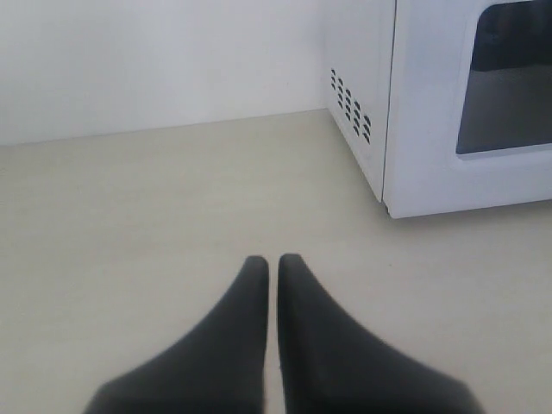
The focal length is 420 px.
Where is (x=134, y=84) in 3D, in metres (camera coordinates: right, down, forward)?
(-0.202, -0.150, 0.619)

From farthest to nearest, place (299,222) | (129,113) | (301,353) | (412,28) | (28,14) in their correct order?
(129,113), (28,14), (299,222), (412,28), (301,353)

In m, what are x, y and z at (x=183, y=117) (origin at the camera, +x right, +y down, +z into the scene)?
(-0.141, -0.109, 0.658)

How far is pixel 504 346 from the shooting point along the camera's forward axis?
305 mm

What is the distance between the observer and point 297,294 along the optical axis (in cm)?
9.1

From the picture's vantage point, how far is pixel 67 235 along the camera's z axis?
1.492 ft

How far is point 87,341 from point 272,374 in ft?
0.942

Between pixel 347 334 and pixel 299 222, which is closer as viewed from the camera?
pixel 347 334

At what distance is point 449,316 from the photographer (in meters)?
0.330

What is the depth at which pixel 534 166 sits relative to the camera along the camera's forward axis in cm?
37.8

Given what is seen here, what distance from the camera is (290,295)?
9.2cm

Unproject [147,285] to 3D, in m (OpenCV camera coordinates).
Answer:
(-0.115, 0.089, 0.385)

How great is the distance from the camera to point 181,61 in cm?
60.5

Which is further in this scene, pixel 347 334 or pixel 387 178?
pixel 387 178

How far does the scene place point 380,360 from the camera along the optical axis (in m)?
0.066

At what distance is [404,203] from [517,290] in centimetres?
11.1

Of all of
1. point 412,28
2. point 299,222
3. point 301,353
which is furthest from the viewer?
point 299,222

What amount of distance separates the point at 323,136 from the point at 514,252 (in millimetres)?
297

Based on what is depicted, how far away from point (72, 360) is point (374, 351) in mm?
324

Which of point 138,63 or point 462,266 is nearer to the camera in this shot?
point 462,266

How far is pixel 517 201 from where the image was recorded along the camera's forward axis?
395mm

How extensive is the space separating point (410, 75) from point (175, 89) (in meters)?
0.404

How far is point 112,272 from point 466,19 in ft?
1.188
